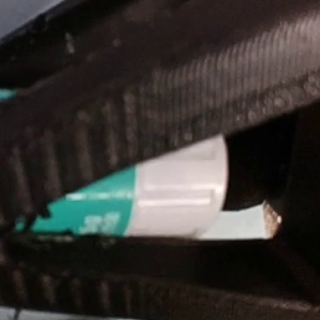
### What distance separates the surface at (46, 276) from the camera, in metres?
0.050 metres

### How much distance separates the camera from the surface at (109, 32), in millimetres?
68 millimetres

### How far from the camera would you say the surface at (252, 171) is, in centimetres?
7.1 centimetres

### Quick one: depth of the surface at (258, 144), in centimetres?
6.9 centimetres

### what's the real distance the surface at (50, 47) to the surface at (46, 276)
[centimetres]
3.6 centimetres

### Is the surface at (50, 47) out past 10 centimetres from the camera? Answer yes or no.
no

